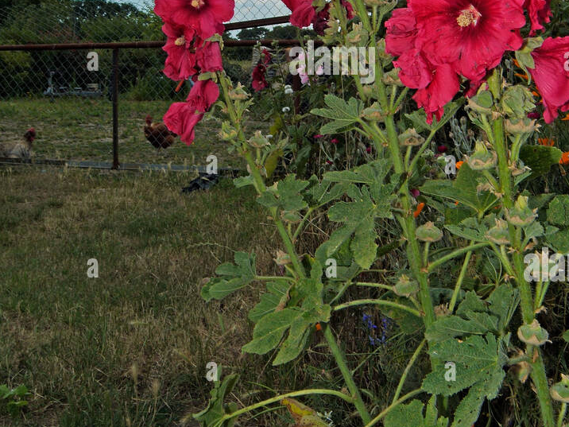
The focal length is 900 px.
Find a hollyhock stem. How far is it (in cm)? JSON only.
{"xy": [537, 357], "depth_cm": 74.6}
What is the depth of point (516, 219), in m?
0.71
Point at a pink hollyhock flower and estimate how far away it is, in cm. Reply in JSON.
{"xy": [467, 14], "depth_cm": 70.4}
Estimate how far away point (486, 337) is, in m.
0.73
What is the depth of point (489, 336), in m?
0.72
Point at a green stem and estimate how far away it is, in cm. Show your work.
Location: (346, 374)
Opposite edges: (325, 326), (368, 422)
Apparent size = sqrt((368 - 325)**2 + (422 - 326)**2) = 105 px
Real size ~ 11.4 cm
Depth = focal length * real size / apparent size = 900 * 11.4 / 105 = 97.7 cm
